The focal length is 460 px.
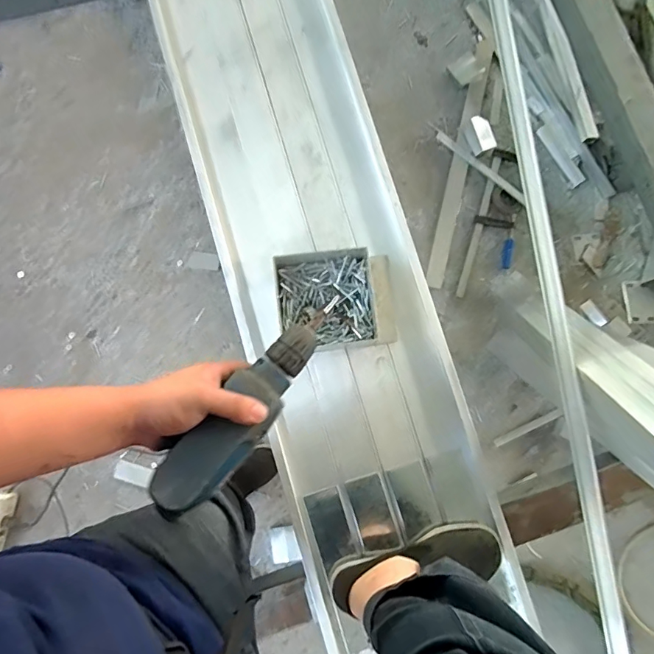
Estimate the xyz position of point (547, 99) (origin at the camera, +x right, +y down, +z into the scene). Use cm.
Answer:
(71.1, -73.3, 148.0)

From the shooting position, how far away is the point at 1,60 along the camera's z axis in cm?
138.9

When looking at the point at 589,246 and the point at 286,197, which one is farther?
the point at 589,246

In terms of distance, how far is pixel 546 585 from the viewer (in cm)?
126.6

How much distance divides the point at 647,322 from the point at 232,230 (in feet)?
4.153

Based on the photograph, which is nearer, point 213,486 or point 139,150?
point 213,486

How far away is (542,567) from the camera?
4.190ft

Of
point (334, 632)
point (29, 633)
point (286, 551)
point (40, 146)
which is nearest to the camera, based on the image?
point (29, 633)

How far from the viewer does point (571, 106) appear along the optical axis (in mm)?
1444

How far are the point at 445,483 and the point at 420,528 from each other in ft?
2.074

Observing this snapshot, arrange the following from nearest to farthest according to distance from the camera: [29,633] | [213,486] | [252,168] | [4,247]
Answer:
[29,633]
[213,486]
[252,168]
[4,247]

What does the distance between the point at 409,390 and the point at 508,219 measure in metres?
0.881

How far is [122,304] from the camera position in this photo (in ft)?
4.396

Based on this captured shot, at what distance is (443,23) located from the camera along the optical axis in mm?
1544

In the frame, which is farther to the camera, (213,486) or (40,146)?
(40,146)

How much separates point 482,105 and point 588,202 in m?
0.452

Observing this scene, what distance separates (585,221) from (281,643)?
1394 mm

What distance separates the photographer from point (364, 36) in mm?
1530

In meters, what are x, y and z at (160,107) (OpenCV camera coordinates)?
(-0.559, -0.737, 1.538)

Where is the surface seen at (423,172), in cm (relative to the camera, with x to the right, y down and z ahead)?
(30.0, -48.1, 143.2)

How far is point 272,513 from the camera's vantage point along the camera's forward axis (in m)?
1.264

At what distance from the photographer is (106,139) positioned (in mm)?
1560

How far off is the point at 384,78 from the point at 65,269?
1.154m
